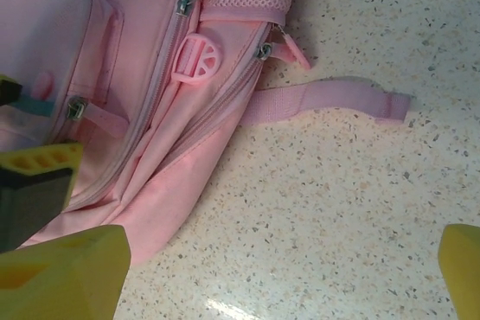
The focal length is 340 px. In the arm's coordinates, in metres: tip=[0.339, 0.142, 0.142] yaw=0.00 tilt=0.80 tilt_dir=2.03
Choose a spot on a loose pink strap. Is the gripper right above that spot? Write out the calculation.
Loose pink strap: pixel (323, 101)
Where the gripper would land: (370, 216)
Offset right in the image ~ -0.026 m
Offset up in the image ~ 0.077 m
Image right, in the arm's axes = (cos(yaw), sin(yaw)) = (cos(0.00), sin(0.00)) = (1.000, 0.000)
Image up, in the arm's axes = (-sin(yaw), cos(yaw)) = (0.000, 1.000)
Move = offset right * image right + offset up * image up = -0.026 * (1.000, 0.000) + 0.077 * (0.000, 1.000) = (-0.026, 0.077) m
Target = tip + move = (0.339, 0.142) + (-0.026, 0.077) = (0.313, 0.219) m
Length of the move = sqrt((-0.026)**2 + 0.077**2) = 0.081 m
Lined up (within 0.02 m)? 0.081 >= 0.02, so no
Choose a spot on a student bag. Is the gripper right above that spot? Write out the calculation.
Student bag: pixel (130, 35)
Where the gripper would land: (370, 216)
Offset right in the image ~ -0.147 m
Offset up in the image ~ 0.125 m
Image right, in the arm's axes = (cos(yaw), sin(yaw)) = (cos(0.00), sin(0.00)) = (1.000, 0.000)
Image up, in the arm's axes = (-sin(yaw), cos(yaw)) = (0.000, 1.000)
Move = offset right * image right + offset up * image up = -0.147 * (1.000, 0.000) + 0.125 * (0.000, 1.000) = (-0.147, 0.125) m
Target = tip + move = (0.339, 0.142) + (-0.147, 0.125) = (0.192, 0.267) m
Length of the move = sqrt((-0.147)**2 + 0.125**2) = 0.193 m
Lined up (within 0.02 m)? 0.193 >= 0.02, so no
